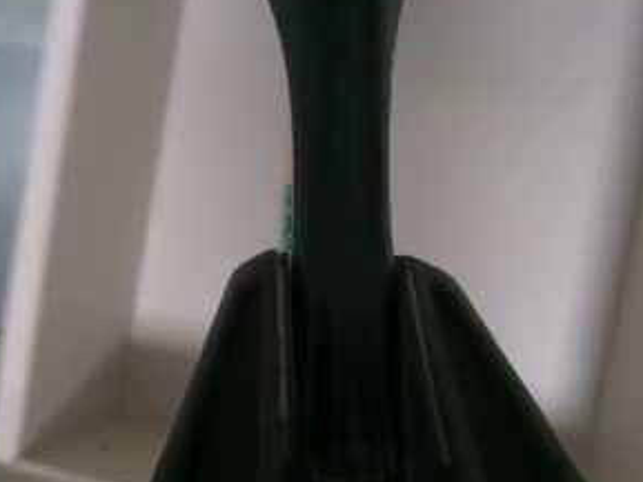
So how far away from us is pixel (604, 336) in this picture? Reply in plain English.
In this image, the depth of pixel (604, 336) is roughly 45.0 cm.
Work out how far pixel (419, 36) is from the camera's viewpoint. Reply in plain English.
From the viewpoint of this photo, pixel (419, 36) is 49.0 cm away.
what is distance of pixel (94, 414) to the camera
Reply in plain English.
Looking through the camera, pixel (94, 414) is about 46.4 cm away.
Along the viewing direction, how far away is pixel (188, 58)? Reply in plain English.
The z-distance from the camera to pixel (188, 58) is 51.4 cm.
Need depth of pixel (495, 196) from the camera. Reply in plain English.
From the viewpoint of this photo, pixel (495, 196) is 48.1 cm away.
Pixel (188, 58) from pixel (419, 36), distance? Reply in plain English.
Pixel (419, 36) lies at a distance from pixel (188, 58) of about 15.8 cm.
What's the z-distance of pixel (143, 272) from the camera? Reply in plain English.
Pixel (143, 272) sits 51.4 cm from the camera.
